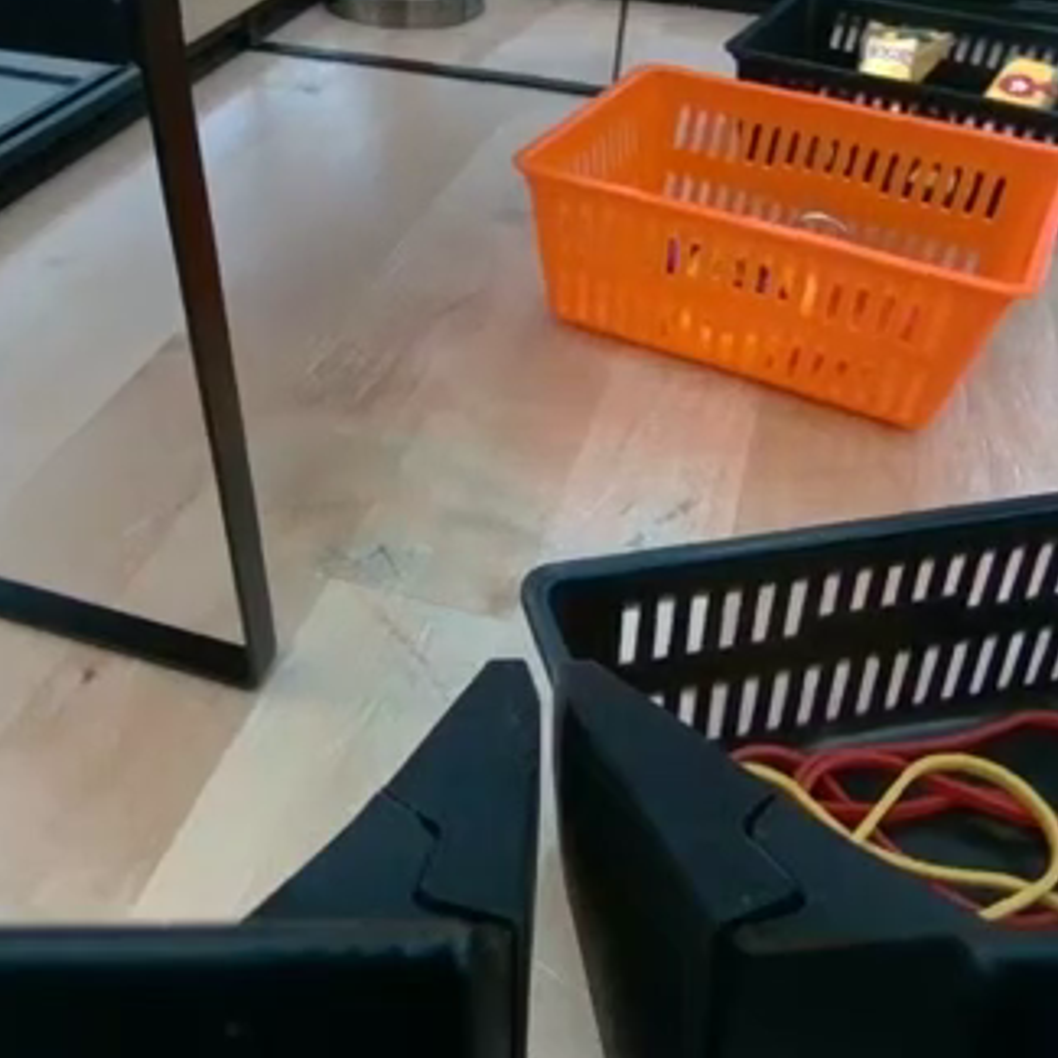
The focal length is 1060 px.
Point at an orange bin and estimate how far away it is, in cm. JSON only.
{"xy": [799, 239], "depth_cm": 29.3}
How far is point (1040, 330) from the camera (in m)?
0.368
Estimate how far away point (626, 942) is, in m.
0.078
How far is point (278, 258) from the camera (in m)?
0.396
